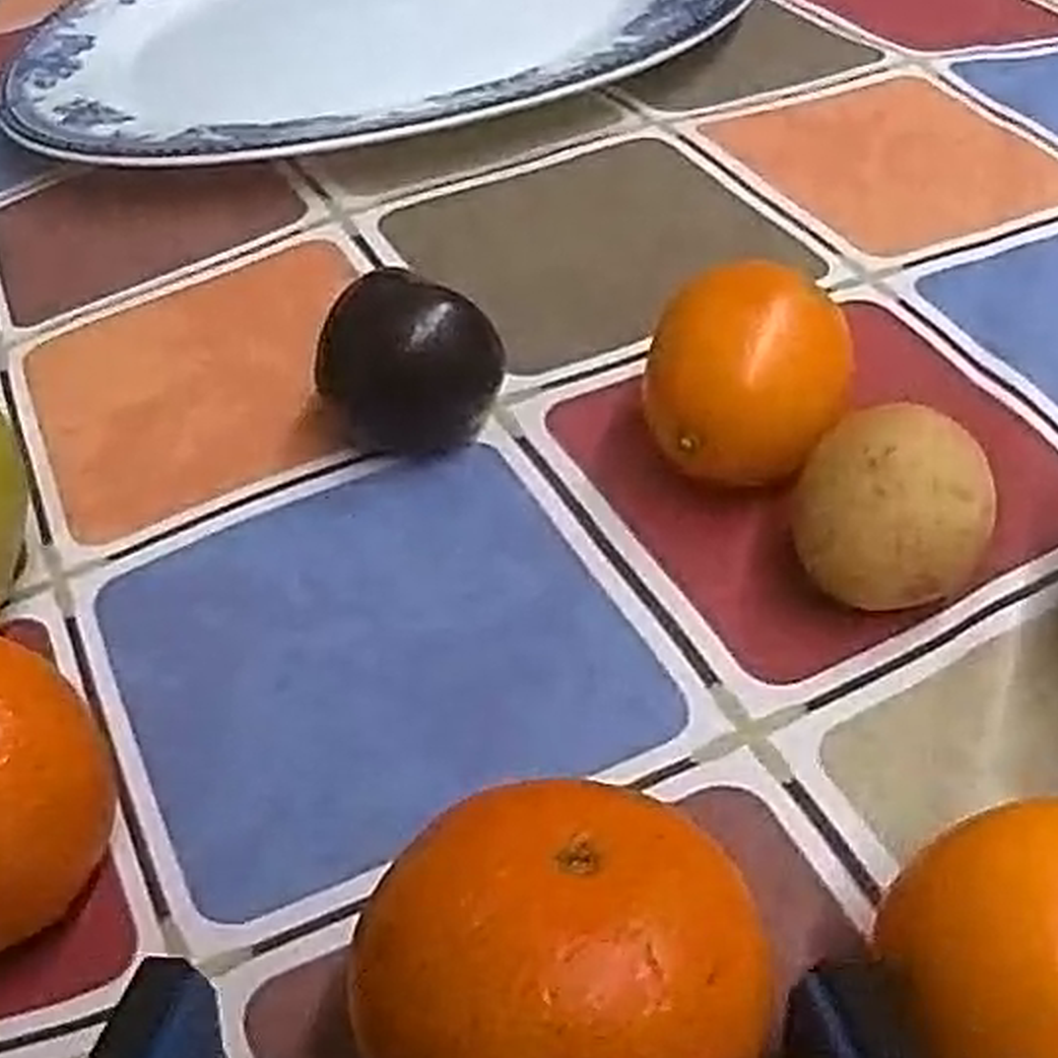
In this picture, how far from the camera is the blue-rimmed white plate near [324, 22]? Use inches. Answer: Looks like 12.2 inches.
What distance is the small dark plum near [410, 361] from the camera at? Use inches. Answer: I'd estimate 6.9 inches.
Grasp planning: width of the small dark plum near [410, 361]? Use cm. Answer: roughly 2.9 centimeters
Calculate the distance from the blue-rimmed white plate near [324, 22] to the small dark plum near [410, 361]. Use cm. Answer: ~19.4 centimeters
